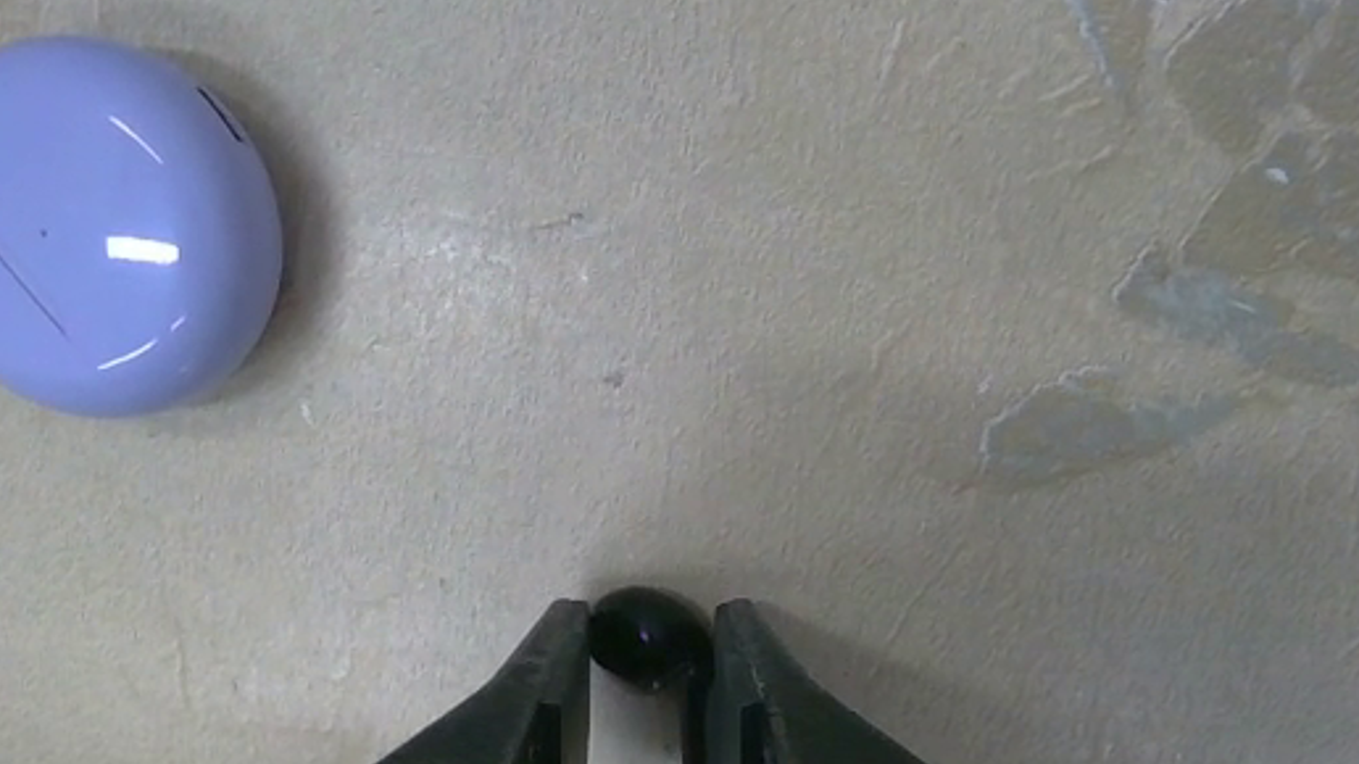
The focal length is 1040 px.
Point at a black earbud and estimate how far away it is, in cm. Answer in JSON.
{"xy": [649, 638], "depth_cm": 14.9}
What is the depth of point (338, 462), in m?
0.155
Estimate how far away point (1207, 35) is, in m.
0.126
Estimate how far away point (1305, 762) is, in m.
0.147
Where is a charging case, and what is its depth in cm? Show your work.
Location: (93, 225)
Edge pixels: (92, 40), (92, 414)
Size in pixels = 414 − 40 = 374 px
Actual size ≈ 4.7 cm
Depth = focal length × actual size ÷ size in pixels = 1040 × 4.7 ÷ 374 = 13.1 cm
